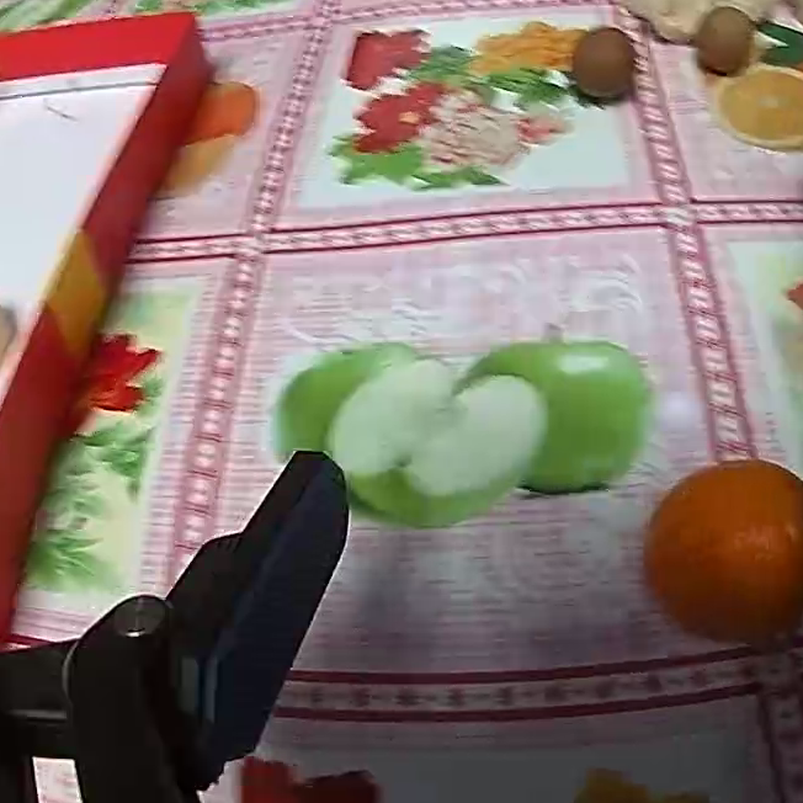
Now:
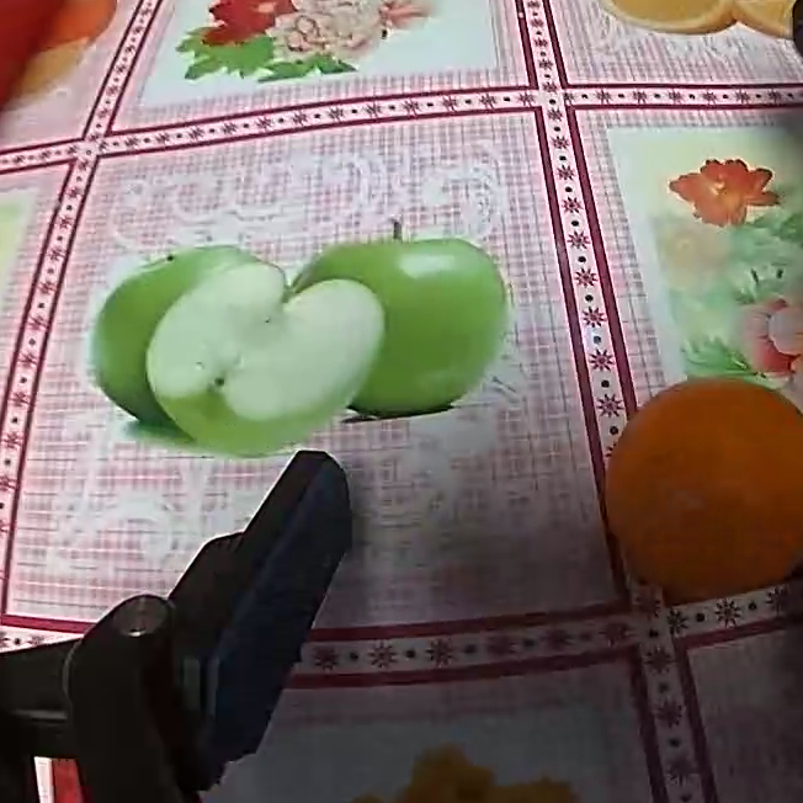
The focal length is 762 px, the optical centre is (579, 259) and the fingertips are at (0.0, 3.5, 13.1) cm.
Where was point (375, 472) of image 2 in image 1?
[544, 540]
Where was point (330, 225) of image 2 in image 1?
[492, 327]
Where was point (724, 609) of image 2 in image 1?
out of view
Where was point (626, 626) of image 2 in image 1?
[755, 665]
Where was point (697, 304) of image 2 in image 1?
out of view
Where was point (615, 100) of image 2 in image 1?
[735, 215]
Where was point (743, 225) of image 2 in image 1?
out of view
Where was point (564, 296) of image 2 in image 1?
[700, 391]
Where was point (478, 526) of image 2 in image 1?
[633, 585]
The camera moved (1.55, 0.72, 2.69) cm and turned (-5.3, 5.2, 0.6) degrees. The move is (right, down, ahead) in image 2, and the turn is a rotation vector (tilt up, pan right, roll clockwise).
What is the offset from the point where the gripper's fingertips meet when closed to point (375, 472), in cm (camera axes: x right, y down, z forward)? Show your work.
Match in image 1: (544, 540)
Lens distortion: too large to triangulate
Estimated depth ≈ 12.6 cm
Right of the camera ≈ -3.6 cm
Down from the camera ≈ 3.7 cm
Offset = (right, down, depth) − fingertips = (-3.6, 3.7, 12.6) − (0.0, 3.5, 13.1) = (-3.6, 0.2, -0.5) cm
Is that point where the fingertips would close? maybe
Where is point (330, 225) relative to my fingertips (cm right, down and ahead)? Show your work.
Match in image 1: (492, 327)
Lens distortion: too large to triangulate
Estimated depth ≈ 15.7 cm
Right of the camera ≈ -5.3 cm
Down from the camera ≈ -0.7 cm
Offset = (right, down, depth) − fingertips = (-5.3, -0.7, 15.7) − (0.0, 3.5, 13.1) = (-5.3, -4.2, 2.6) cm
Is that point where the fingertips would close? no
